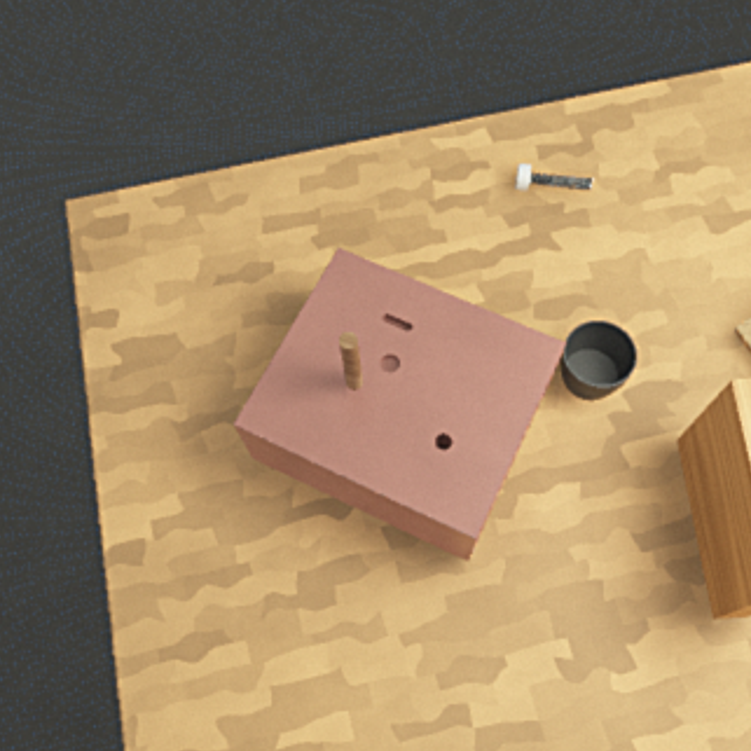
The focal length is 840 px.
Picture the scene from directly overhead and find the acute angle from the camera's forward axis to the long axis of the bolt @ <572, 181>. 77 deg.
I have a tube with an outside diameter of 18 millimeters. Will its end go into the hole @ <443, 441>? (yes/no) No.
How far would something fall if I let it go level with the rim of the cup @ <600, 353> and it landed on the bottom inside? 34 millimeters.
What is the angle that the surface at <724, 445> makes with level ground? 90 deg.
